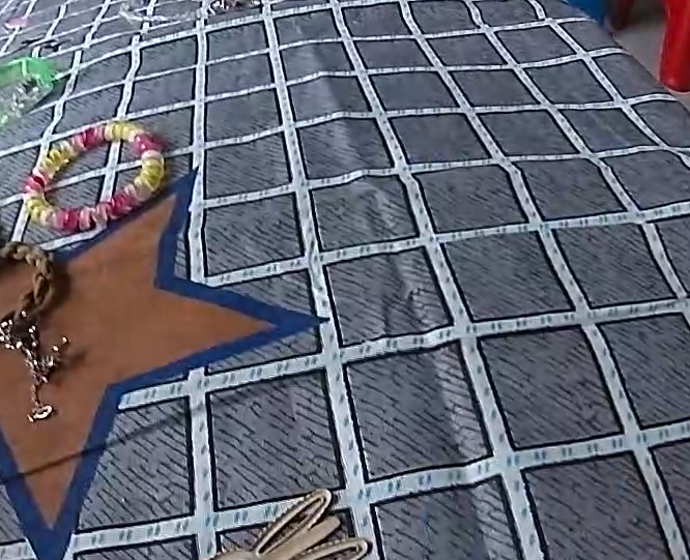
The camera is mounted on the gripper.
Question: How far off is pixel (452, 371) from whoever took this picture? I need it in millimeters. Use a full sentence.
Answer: Pixel (452, 371) lies at roughly 174 millimeters from the camera.

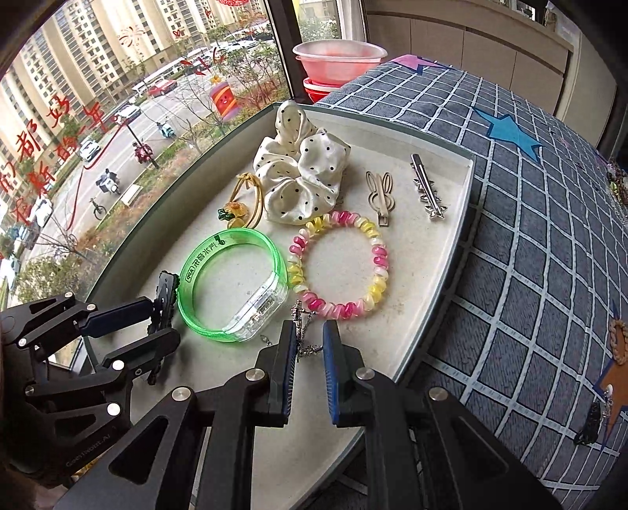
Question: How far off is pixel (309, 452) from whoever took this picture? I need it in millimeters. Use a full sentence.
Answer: Pixel (309, 452) lies at roughly 104 millimeters from the camera.

